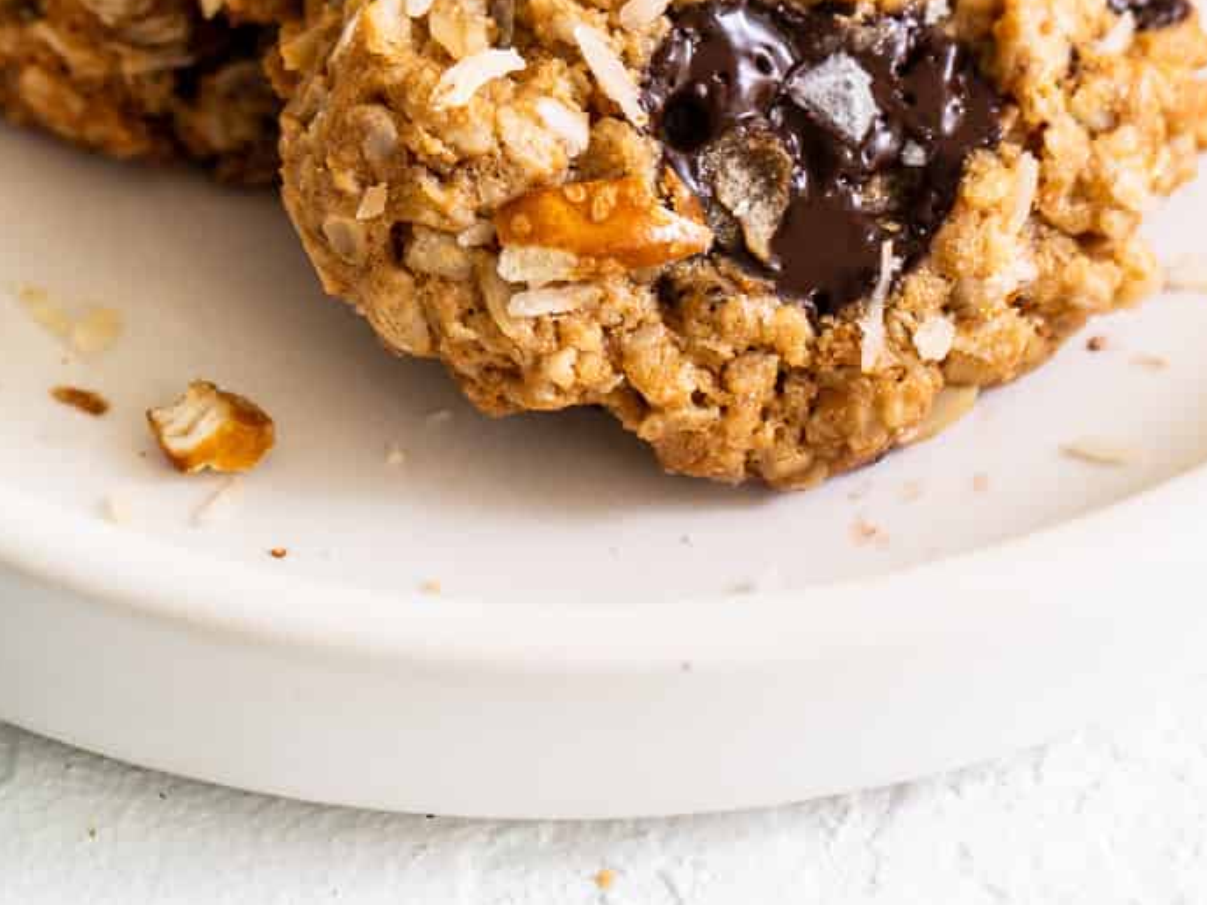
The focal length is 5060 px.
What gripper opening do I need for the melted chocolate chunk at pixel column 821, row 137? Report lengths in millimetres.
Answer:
Approximately 23 mm
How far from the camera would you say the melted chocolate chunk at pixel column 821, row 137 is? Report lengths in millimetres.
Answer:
Approximately 351 mm
